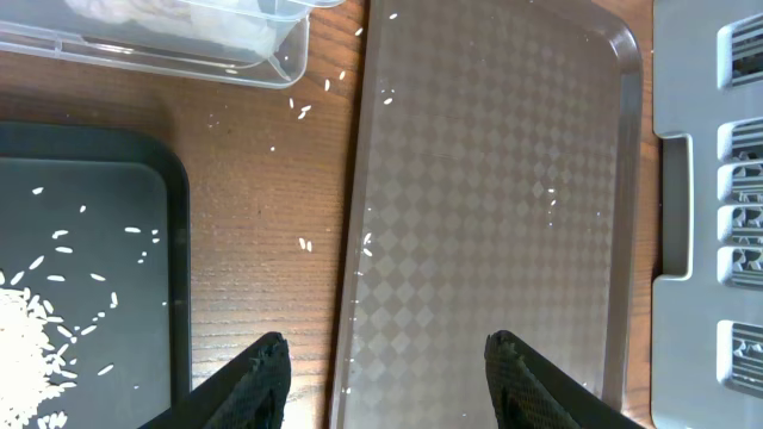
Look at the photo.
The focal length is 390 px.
The black tray @ (107, 171) is positioned to the gripper's left.
